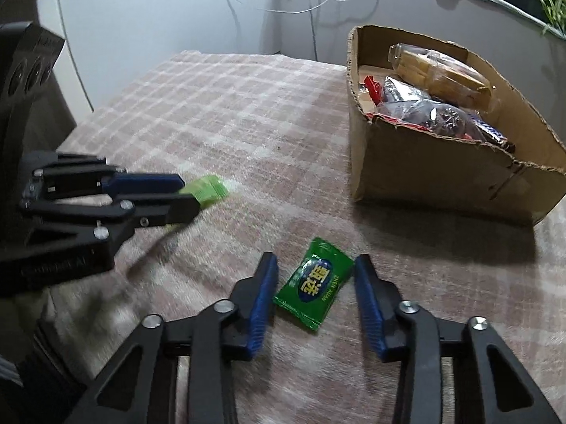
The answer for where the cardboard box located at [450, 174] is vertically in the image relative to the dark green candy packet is up.
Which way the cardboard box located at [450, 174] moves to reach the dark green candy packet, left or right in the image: left.
